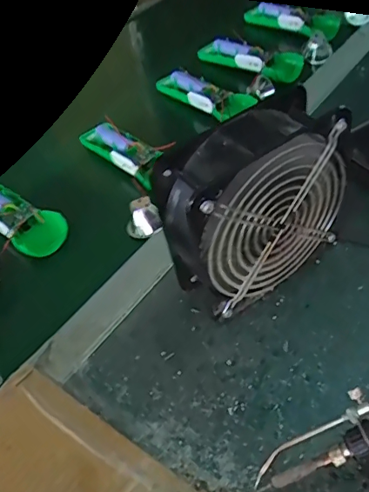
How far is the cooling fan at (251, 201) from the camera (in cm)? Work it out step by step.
Edge pixels: (162, 230), (351, 120)
Real span: about 16.6 cm
Span in the image = sqrt((351 - 162)^2 + (230 - 120)^2) = 219 px
Focal length: about 490 px
Depth = focal length * real span / span in the image = 490 * 16.6 / 219 = 37.1 cm
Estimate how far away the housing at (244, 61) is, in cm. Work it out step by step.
Edge pixels: (199, 49), (302, 69)
Real span: about 12.7 cm
Span in the image = sqrt((302 - 199)^2 + (69 - 49)^2) = 105 px
Depth = focal length * real span / span in the image = 490 * 12.7 / 105 = 59.3 cm
